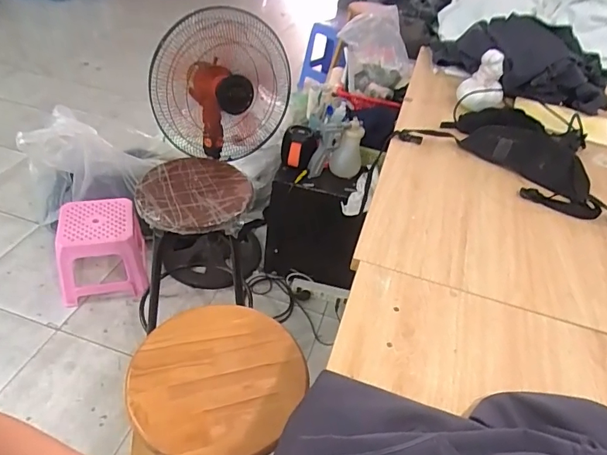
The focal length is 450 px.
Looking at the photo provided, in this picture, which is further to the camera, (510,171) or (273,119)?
(273,119)

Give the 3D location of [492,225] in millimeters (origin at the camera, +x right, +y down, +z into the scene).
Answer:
(349, -4, 837)

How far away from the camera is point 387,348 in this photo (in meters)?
0.61

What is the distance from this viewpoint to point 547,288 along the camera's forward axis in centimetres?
71.7

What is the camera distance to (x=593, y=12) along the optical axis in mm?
1556

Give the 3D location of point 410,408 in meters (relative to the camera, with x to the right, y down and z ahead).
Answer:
(0.123, 0.209, 0.521)

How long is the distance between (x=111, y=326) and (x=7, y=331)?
303 millimetres

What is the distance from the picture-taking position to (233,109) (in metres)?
1.29

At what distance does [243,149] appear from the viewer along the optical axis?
1.61m

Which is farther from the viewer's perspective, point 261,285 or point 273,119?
point 261,285

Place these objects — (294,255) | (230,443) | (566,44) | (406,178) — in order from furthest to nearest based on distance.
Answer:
(294,255) → (566,44) → (406,178) → (230,443)

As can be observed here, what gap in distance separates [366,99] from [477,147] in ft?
2.36

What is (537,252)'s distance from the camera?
2.574 feet

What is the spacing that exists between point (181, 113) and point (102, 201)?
42.2 centimetres

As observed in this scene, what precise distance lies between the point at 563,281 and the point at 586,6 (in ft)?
4.26

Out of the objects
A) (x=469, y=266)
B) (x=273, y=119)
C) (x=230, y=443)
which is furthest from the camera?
(x=273, y=119)

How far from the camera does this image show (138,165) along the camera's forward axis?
1552 mm

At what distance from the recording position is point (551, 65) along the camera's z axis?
3.902ft

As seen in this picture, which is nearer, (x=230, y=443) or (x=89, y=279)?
(x=230, y=443)

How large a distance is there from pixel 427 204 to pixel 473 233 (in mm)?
104

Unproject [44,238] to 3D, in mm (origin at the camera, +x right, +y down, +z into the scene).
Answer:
(-963, 40, 1669)

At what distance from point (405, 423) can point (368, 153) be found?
3.754 feet

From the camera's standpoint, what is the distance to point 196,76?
4.495 ft
